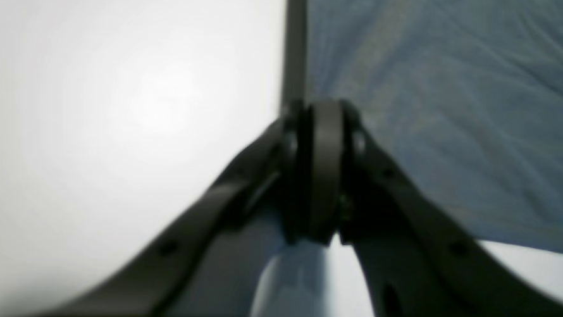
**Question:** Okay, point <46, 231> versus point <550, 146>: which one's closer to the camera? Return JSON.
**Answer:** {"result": "point <46, 231>"}

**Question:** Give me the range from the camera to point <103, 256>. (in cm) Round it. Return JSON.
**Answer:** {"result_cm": 10}

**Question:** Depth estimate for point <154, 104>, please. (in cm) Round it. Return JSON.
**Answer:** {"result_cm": 11}

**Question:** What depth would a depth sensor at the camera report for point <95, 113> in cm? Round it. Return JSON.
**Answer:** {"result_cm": 10}

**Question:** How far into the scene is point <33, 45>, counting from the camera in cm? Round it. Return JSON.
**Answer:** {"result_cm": 10}

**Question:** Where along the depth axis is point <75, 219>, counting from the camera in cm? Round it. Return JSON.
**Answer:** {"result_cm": 10}

